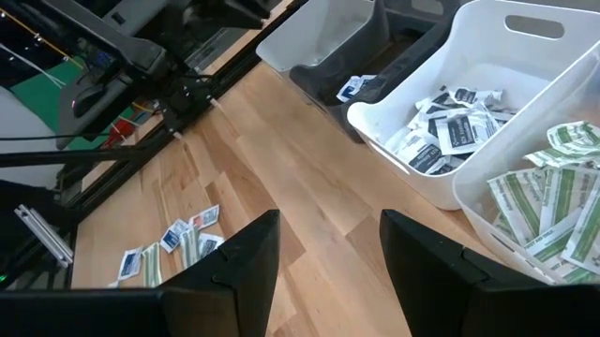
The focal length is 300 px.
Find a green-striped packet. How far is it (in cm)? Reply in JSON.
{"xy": [517, 193], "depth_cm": 23.8}
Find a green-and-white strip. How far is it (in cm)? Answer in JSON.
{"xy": [151, 261], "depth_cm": 47.3}
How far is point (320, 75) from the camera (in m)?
0.448
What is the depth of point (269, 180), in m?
0.446
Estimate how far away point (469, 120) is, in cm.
29.1
